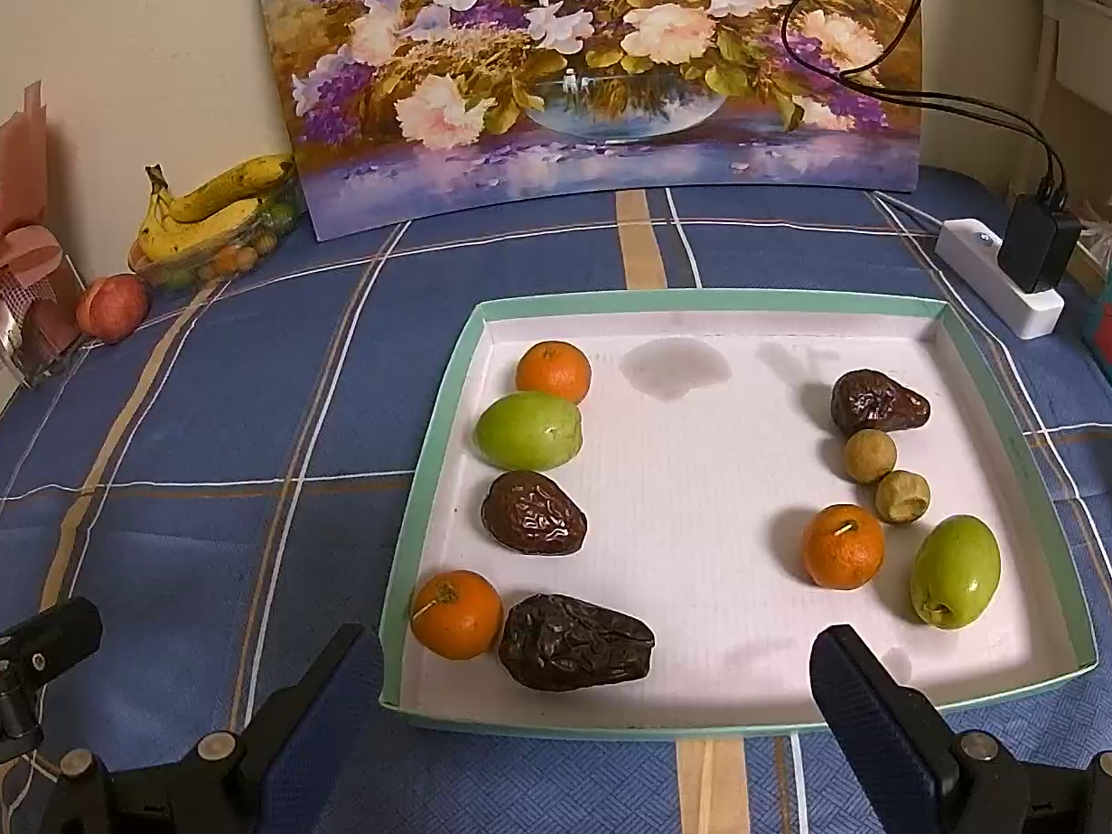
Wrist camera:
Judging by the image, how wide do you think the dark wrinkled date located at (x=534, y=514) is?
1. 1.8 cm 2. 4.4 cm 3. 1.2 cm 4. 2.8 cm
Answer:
2. 4.4 cm
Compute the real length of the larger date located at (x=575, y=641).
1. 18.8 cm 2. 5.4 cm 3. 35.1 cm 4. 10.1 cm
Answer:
2. 5.4 cm
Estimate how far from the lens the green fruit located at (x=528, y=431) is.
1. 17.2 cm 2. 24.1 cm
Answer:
2. 24.1 cm
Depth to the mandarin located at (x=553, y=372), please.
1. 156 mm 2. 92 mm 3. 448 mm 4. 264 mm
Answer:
4. 264 mm
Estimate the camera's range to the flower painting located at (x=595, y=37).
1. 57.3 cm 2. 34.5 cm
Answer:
2. 34.5 cm
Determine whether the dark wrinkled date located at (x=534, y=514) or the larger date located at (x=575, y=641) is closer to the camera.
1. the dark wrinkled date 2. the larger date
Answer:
2. the larger date
